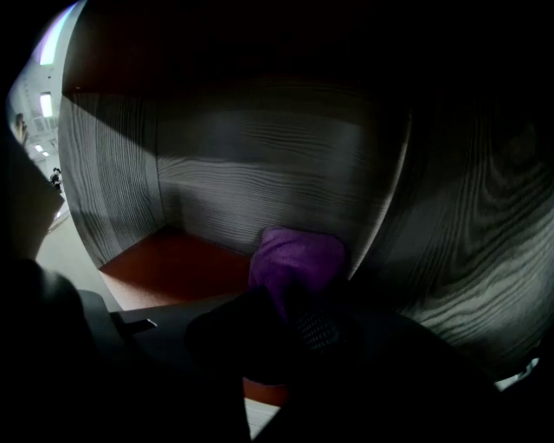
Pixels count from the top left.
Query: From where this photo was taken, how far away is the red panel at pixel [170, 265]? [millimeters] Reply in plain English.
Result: Depth: 127 mm.
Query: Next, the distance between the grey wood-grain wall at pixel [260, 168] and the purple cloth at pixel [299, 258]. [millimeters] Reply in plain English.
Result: Roughly 92 mm in a straight line.
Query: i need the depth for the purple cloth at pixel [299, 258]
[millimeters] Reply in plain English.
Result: Approximately 112 mm.
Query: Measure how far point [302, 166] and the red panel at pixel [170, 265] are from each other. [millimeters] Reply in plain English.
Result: roughly 184 mm
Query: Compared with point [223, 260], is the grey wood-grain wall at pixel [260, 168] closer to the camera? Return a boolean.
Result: true
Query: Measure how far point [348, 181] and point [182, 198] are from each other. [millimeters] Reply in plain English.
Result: It's about 202 mm.
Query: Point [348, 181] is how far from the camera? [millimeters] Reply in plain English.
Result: Its depth is about 107 mm.
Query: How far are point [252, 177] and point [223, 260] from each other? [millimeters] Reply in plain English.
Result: Roughly 106 mm in a straight line.
